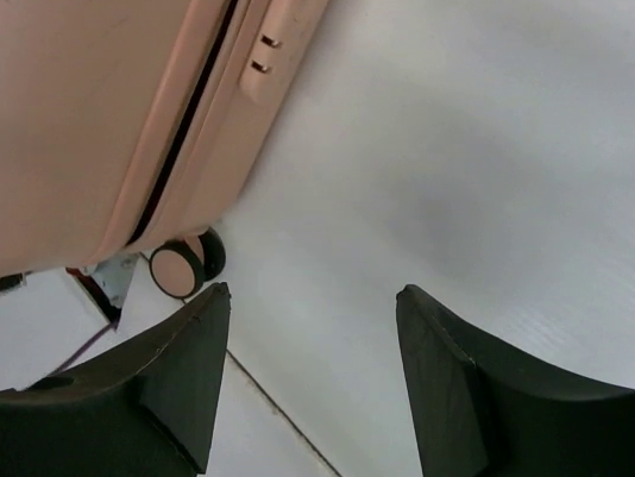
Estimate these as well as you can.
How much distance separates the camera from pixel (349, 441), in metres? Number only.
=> 0.41
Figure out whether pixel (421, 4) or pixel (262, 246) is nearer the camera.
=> pixel (421, 4)
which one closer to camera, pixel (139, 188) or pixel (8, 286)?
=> pixel (139, 188)
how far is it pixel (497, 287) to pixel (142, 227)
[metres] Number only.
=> 0.24
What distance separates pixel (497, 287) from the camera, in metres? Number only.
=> 0.31
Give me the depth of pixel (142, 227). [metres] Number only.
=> 0.33
